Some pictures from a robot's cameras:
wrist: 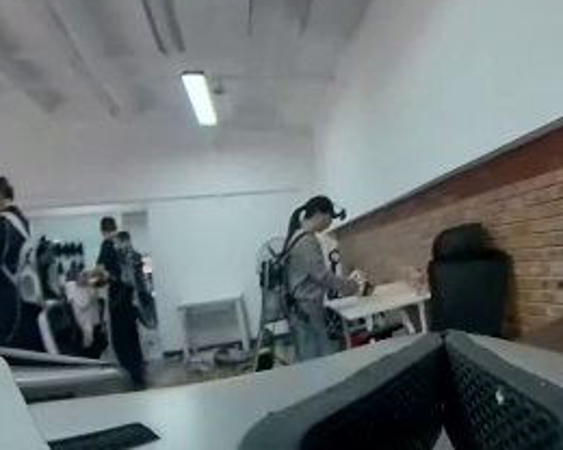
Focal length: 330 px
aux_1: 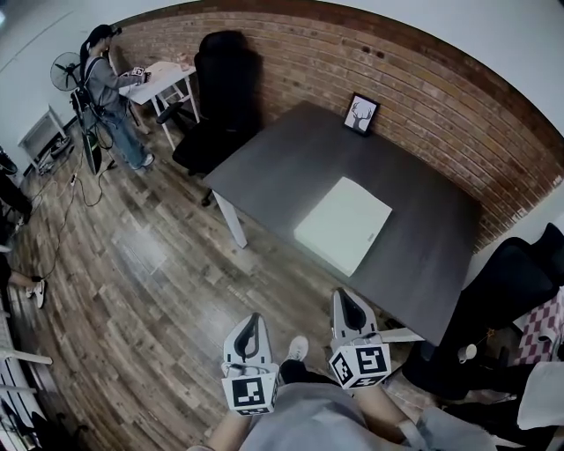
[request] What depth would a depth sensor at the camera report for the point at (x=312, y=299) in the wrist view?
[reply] 2.35 metres.
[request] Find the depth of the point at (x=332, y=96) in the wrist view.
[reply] That's 3.71 metres.
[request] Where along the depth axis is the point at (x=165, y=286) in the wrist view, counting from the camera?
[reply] I'd say 4.66 metres.
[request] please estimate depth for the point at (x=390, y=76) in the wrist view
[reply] Around 1.96 metres.
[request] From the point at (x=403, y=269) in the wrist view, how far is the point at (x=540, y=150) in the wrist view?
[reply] Best guess: 1.66 metres.
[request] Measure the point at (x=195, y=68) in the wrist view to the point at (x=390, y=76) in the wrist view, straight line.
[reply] My estimate is 2.12 metres.
